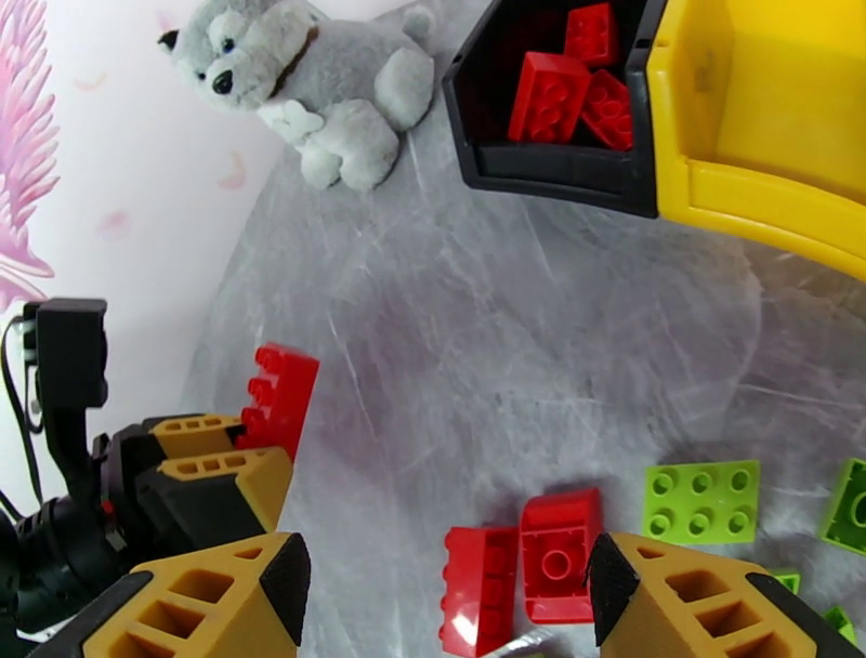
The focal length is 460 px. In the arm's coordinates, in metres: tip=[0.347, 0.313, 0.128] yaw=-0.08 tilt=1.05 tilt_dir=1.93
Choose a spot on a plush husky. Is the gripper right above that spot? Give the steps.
Plush husky: at (314, 87)
Going straight down, the gripper lands at: (612, 530)
Error right in the image ≈ -0.132 m
Error up in the image ≈ 0.293 m
Image right, in the arm's axes = (cos(yaw), sin(yaw)) = (cos(-0.08), sin(-0.08)) = (0.997, -0.080)
Image up, in the arm's axes = (-sin(yaw), cos(yaw)) = (0.080, 0.997)
Move = error right * image right + error up * image up = -0.132 * (0.997, -0.080) + 0.293 * (0.080, 0.997) = (-0.108, 0.303) m
Target = tip + move = (0.347, 0.313) + (-0.108, 0.303) = (0.239, 0.616) m
Length of the move = sqrt((-0.108)^2 + 0.303^2) = 0.322 m
Lined up (within 0.02 m)? 0.322 >= 0.02, so no
